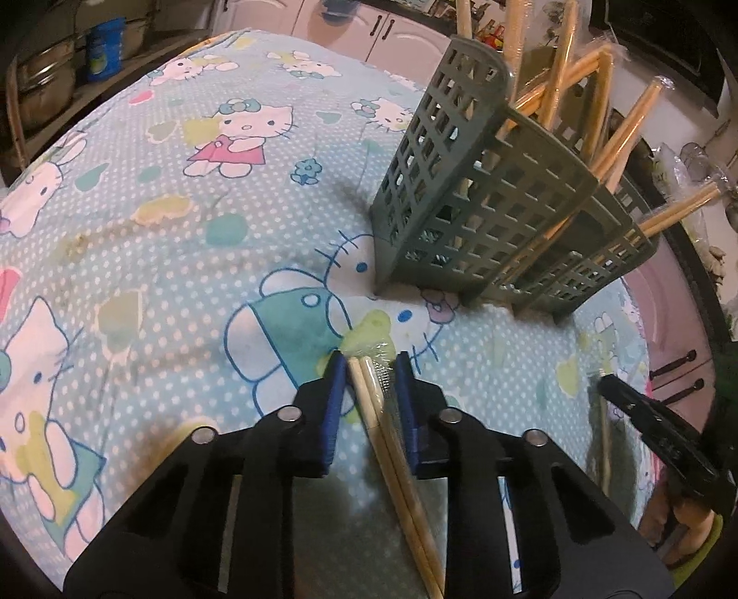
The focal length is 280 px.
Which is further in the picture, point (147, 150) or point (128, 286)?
point (147, 150)

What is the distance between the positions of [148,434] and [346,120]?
26.7 centimetres

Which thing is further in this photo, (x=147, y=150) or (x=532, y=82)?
(x=147, y=150)

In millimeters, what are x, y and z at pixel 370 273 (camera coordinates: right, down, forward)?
(1, -11, 147)

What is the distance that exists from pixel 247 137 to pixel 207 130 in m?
0.033

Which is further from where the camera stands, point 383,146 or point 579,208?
point 383,146

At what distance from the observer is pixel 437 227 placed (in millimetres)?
115

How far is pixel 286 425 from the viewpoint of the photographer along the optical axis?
0.242ft

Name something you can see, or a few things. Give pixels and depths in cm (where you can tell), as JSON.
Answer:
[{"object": "blue container", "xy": [104, 49]}, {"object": "tablecloth", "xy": [194, 239], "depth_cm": 11.6}]

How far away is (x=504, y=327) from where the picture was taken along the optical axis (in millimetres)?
167

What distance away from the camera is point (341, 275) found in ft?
0.455

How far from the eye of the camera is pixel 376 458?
0.102m

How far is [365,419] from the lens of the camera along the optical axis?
10.7 cm

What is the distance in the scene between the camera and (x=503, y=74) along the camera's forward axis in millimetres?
63

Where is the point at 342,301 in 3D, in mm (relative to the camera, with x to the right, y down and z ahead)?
(-12, 3, 132)

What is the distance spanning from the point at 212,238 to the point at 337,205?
75 mm

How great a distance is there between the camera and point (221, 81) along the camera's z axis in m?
0.200

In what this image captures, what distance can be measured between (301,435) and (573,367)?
8.37 inches
